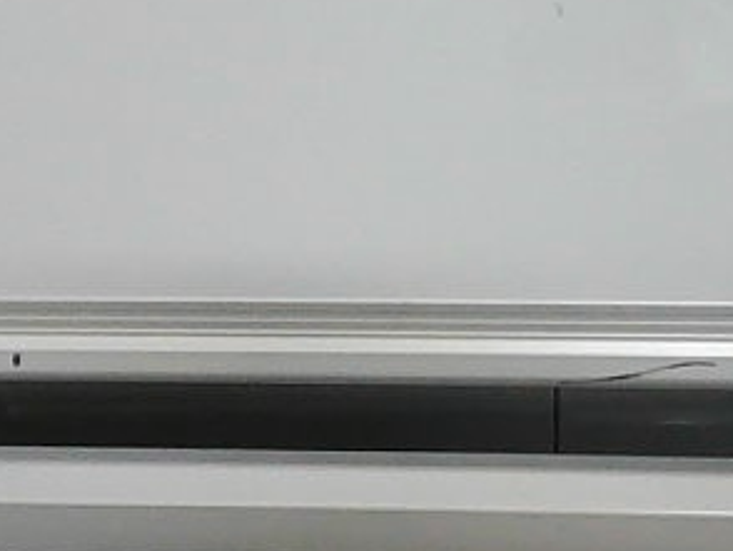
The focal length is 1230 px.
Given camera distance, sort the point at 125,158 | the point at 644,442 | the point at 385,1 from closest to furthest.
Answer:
the point at 385,1 → the point at 125,158 → the point at 644,442

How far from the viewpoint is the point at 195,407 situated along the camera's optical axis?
0.934ft

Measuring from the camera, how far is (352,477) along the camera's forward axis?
28.8 centimetres

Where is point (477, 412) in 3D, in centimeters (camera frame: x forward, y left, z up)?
(27.3, -2.5, -3.1)

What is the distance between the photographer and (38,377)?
0.285 meters

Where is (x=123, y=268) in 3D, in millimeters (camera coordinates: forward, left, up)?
(266, 51, 1)

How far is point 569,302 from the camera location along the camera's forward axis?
24.8 cm

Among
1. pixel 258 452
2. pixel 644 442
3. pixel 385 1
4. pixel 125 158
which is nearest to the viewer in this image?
pixel 385 1

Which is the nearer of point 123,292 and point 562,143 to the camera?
point 562,143

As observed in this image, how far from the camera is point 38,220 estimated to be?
266mm

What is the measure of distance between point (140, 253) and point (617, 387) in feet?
0.341

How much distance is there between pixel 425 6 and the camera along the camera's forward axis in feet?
0.734

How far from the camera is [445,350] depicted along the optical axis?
0.255 meters

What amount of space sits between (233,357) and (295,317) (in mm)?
16

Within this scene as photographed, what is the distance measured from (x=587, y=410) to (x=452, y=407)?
0.099ft

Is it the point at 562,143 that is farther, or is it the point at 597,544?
the point at 597,544

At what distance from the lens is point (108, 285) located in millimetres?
269

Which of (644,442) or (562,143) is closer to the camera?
(562,143)

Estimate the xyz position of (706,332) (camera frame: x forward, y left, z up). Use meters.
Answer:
(0.247, -0.070, -0.012)

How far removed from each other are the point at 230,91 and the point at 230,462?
9.5 centimetres

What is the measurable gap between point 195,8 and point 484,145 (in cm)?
5.9

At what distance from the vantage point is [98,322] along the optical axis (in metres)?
0.274
